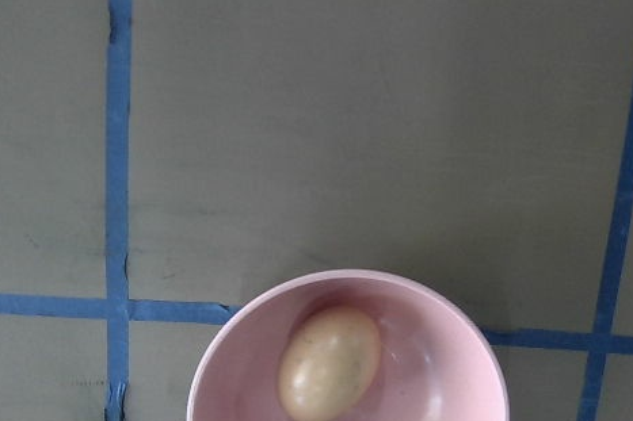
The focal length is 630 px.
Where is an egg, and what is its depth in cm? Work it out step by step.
Location: (330, 360)
Opposite edges: (288, 345), (369, 386)
Apparent span = √((369 − 288)² + (386 − 345)²) = 91 px
Physical span ≈ 4.1 cm
Depth = focal length × physical span ÷ apparent span = 630 × 4.1 ÷ 91 = 28.4 cm
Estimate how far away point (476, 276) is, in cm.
31.0
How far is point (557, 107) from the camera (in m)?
0.29
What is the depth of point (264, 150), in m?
0.29
